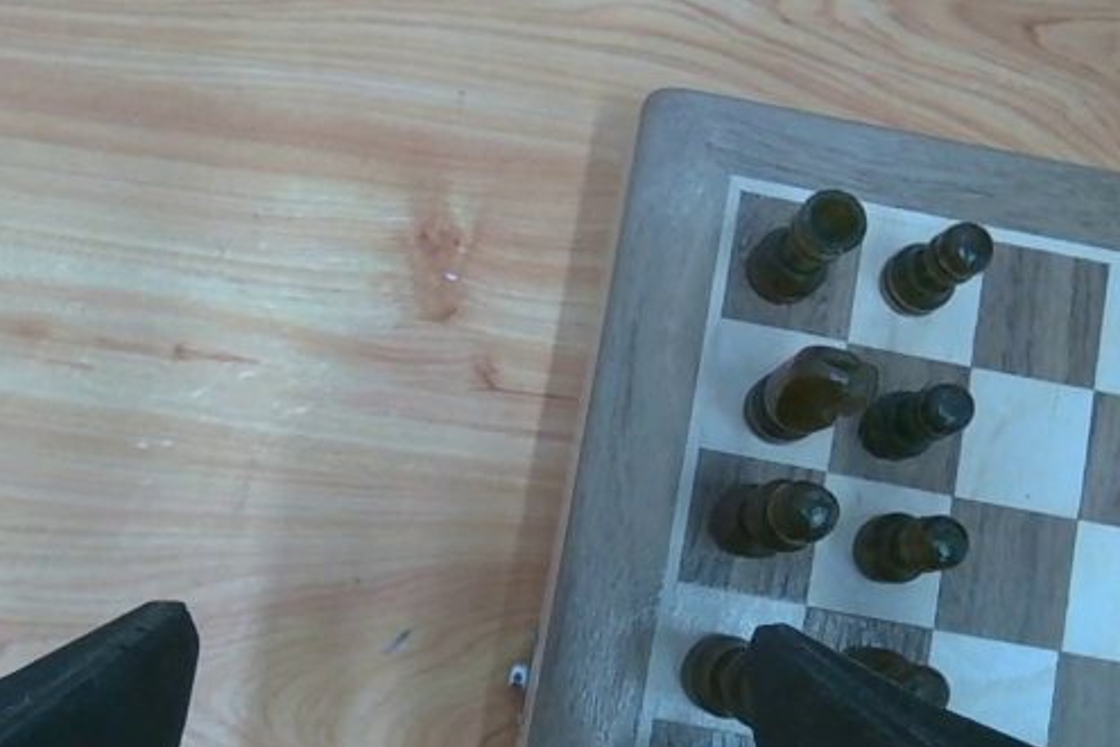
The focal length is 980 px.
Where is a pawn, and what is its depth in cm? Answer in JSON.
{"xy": [940, 263], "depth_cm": 20.2}
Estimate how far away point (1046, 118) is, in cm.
25.5
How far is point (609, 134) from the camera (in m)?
0.249
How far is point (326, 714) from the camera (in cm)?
23.5
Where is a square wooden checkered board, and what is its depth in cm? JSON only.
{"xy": [1087, 342], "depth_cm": 22.3}
